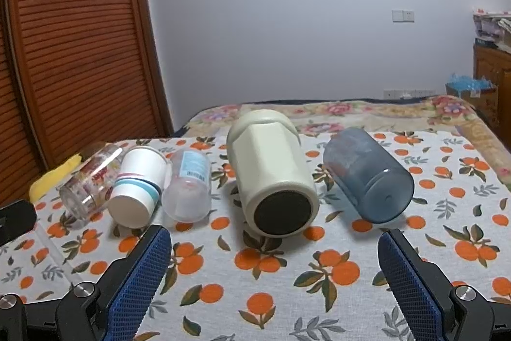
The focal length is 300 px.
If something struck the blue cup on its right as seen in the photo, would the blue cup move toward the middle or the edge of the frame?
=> the middle
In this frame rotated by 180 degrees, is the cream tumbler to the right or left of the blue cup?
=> right
